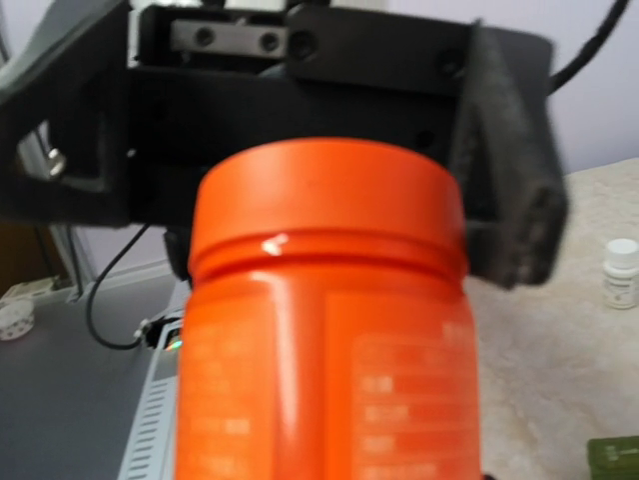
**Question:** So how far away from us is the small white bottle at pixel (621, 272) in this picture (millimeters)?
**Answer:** About 415 mm.

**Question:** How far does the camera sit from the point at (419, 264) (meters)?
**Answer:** 0.072 m from the camera.

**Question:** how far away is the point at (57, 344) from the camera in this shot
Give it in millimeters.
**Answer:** Somewhere near 604 mm.

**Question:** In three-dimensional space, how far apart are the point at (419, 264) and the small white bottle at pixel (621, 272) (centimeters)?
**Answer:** I'd say 43.1 cm.

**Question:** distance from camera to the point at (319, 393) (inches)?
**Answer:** That's 2.4 in.

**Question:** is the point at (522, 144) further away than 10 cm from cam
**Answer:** No

